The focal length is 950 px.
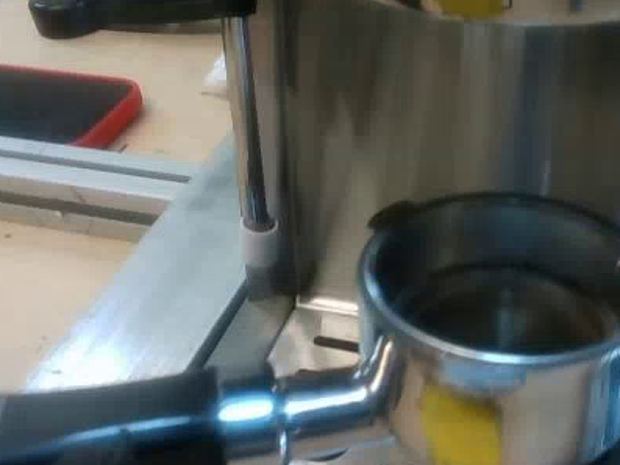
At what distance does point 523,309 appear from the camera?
214 millimetres

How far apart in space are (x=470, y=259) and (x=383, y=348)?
0.154 feet

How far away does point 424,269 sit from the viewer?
21.8 cm

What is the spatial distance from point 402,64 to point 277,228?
70 mm

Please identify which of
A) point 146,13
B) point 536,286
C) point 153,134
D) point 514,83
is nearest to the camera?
point 536,286

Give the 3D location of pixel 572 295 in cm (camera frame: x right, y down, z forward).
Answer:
(5.9, 1.4, 21.2)

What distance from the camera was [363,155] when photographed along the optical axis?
0.968 ft

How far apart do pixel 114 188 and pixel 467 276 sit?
271 millimetres

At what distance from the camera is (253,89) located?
28.5 centimetres

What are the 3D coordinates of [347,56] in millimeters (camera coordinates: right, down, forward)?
(11, -51, 280)

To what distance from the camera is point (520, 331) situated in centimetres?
21.1

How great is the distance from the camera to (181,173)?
45.8 cm

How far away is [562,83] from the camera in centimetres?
26.0

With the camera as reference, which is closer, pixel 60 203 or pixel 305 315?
pixel 305 315

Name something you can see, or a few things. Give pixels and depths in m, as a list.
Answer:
- steam wand [250,145]: 0.295 m
- espresso machine [502,114]: 0.271 m
- holder [511,333]: 0.211 m

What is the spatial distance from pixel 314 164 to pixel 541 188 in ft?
0.234

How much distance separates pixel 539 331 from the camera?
0.690 ft

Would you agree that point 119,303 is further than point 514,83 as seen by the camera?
Yes
